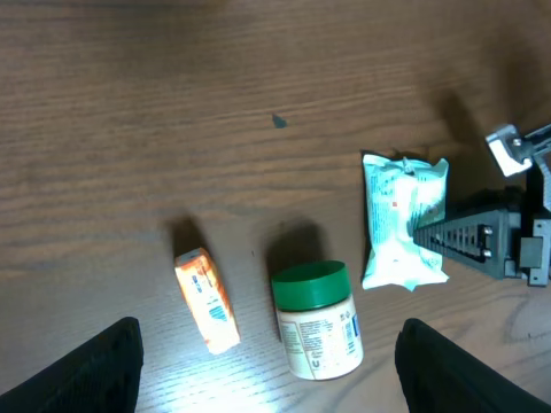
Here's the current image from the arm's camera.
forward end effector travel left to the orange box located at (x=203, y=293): 15.1 cm.
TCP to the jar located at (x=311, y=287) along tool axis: 16.4 cm.
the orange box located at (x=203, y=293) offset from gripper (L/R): 4.7 cm left.
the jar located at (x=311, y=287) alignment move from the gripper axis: 3.5 cm right / 11.3 cm down.
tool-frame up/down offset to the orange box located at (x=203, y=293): 10.8 cm down.
